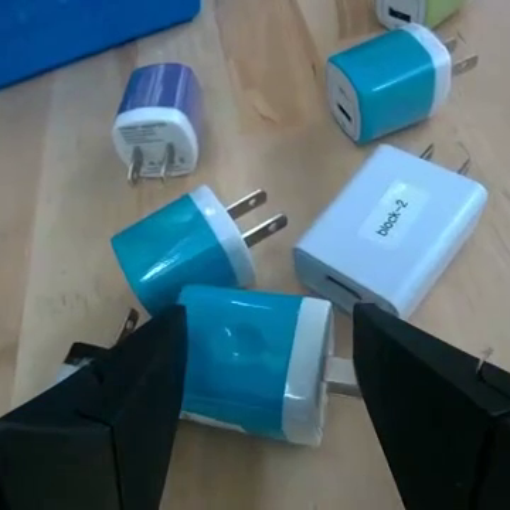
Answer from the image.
Which side of the blue charger block at (258,332), right or left in the camera view, faces away from the teal charger at (390,75)?

Left

Does a rightward nudge carry the teal charger at (390,75) toward the centre or away from the centre of the image?

Away from the centre

Nudge the white charger at (381,242) a little leftward in the picture: are the blue charger block at (258,332) and the white charger at (381,242) then closer together or further apart?

Closer together

